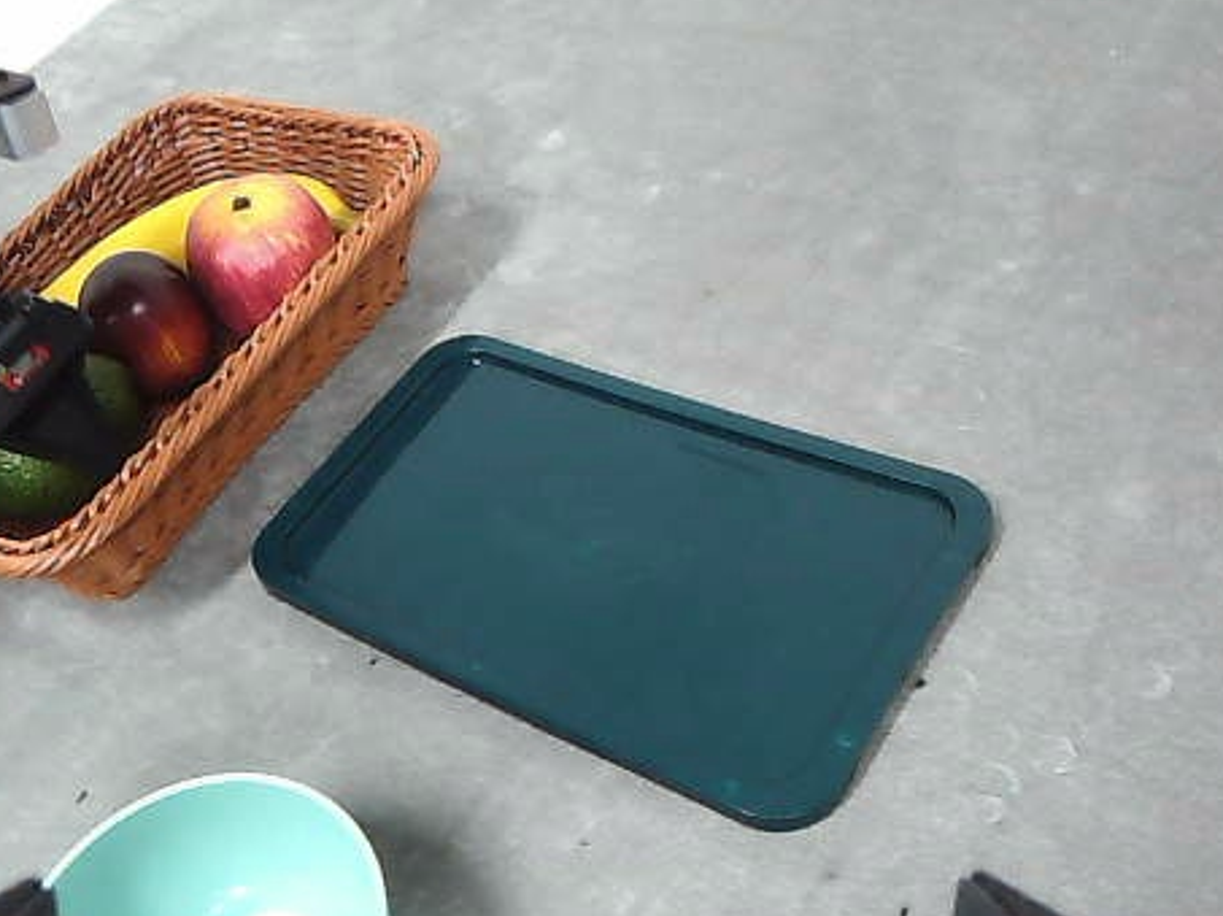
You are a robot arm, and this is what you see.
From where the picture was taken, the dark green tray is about 475 mm away.
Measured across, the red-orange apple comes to 67 mm.
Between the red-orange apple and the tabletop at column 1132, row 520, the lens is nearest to the tabletop.
